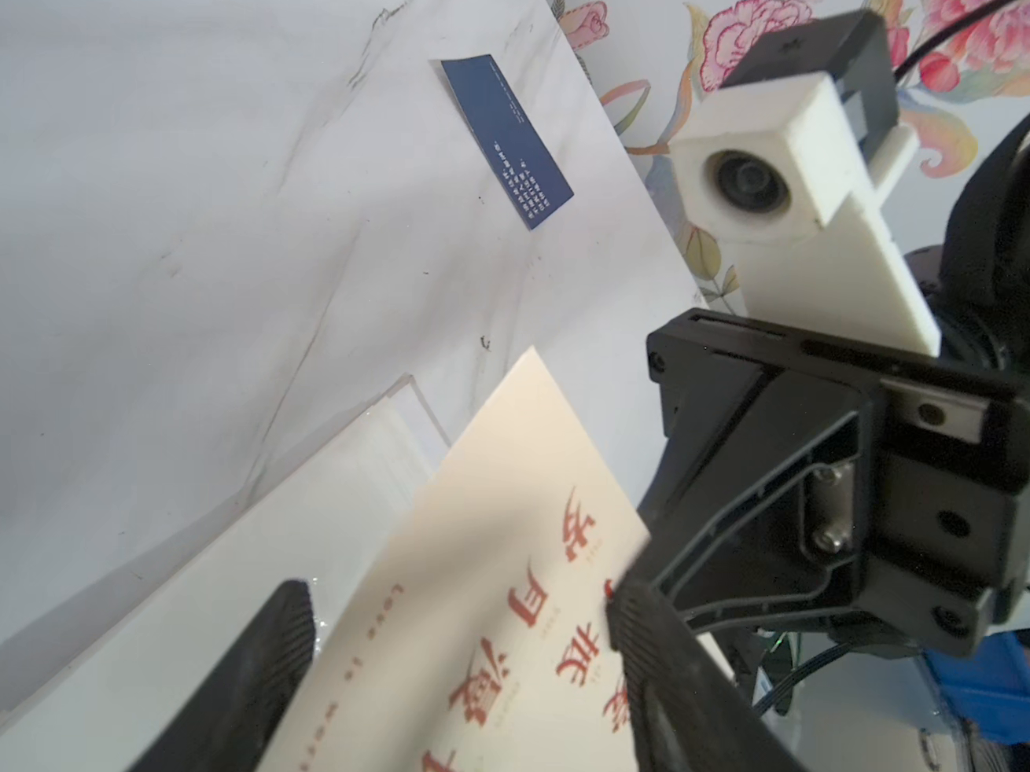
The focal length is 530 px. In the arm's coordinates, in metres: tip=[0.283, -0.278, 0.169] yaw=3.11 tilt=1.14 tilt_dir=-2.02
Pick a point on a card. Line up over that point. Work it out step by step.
Card: at (469, 630)
Where the gripper would land: (480, 615)
Gap right in the picture ≈ -0.001 m
Gap up in the picture ≈ -0.002 m
Picture right, in the arm's axes = (cos(yaw), sin(yaw)) = (cos(3.11), sin(3.11)) = (-1.000, 0.032)
Picture up, in the arm's axes = (-sin(yaw), cos(yaw)) = (-0.032, -1.000)
Move = gap right · picture right + gap up · picture up = -0.001 · (-1.000, 0.032) + (-0.002) · (-0.032, -1.000) = (0.001, 0.002) m
Goal = tip + move = (0.283, -0.278) + (0.001, 0.002) = (0.284, -0.276) m
Length of the move = √(0.001² + 0.002²) = 0.002 m
Lined up before the move (within 0.02 m)? 0.002 < 0.02, so yes
